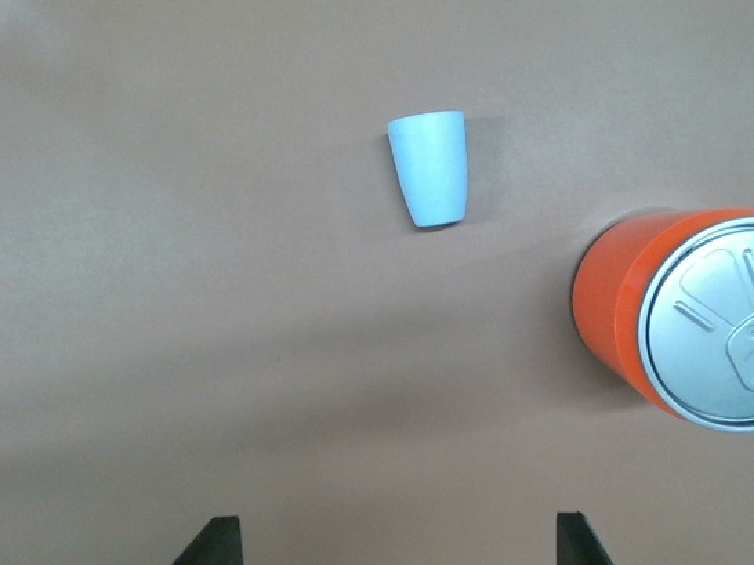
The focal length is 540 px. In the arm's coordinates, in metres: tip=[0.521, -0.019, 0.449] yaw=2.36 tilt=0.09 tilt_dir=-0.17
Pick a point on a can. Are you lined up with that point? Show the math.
Can: at (725, 311)
Spot straight below the gripper: (452, 312)
Error right in the image ≈ 0.210 m
Error up in the image ≈ 0.030 m
Image right, in the arm's axes = (cos(yaw), sin(yaw)) = (cos(2.36), sin(2.36)) = (-0.710, 0.704)
Image up, in the arm's axes = (-sin(yaw), cos(yaw)) = (-0.704, -0.710)
Move = error right × image right + error up × image up = 0.210 × (-0.710, 0.704) + 0.030 × (-0.704, -0.710) = (-0.170, 0.127) m
Target = tip + move = (0.521, -0.019) + (-0.170, 0.127) = (0.351, 0.108) m
Distance to move = √((-0.170)² + 0.127²) = 0.212 m
Lined up (within 0.02 m)? 0.212 ≥ 0.02, so no
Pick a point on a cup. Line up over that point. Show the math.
Cup: at (427, 141)
Spot straight below the gripper: (452, 312)
Error right in the image ≈ -0.021 m
Error up in the image ≈ 0.176 m
Image right, in the arm's axes = (cos(yaw), sin(yaw)) = (cos(2.36), sin(2.36)) = (-0.710, 0.704)
Image up, in the arm's axes = (-sin(yaw), cos(yaw)) = (-0.704, -0.710)
Move = error right × image right + error up × image up = -0.021 × (-0.710, 0.704) + 0.176 × (-0.704, -0.710) = (-0.109, -0.140) m
Target = tip + move = (0.521, -0.019) + (-0.109, -0.140) = (0.412, -0.159) m
Distance to move = √((-0.109)² + (-0.140)²) = 0.177 m
Already lined up (within 0.02 m)? 0.177 ≥ 0.02, so no
